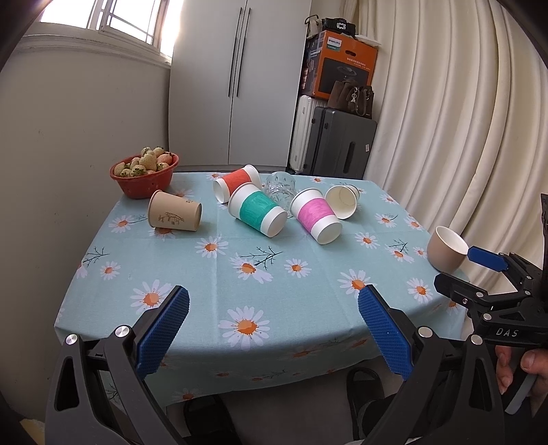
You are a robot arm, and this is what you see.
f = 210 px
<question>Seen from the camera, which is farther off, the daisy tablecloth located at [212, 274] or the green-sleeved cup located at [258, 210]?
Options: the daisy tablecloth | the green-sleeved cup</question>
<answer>the green-sleeved cup</answer>
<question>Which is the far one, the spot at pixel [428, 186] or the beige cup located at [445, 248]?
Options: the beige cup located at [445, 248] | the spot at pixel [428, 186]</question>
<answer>the spot at pixel [428, 186]</answer>
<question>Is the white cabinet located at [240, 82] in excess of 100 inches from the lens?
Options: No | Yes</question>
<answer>No</answer>
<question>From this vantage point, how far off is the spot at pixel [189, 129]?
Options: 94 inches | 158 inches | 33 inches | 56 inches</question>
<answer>56 inches</answer>
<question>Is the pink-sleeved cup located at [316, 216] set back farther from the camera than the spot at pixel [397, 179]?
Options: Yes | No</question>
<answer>No</answer>
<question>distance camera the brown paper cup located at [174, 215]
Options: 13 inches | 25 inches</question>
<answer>13 inches</answer>
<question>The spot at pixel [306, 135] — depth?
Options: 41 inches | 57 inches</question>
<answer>57 inches</answer>
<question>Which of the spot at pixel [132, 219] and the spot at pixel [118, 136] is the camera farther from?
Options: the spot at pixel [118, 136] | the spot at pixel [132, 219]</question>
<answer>the spot at pixel [118, 136]</answer>
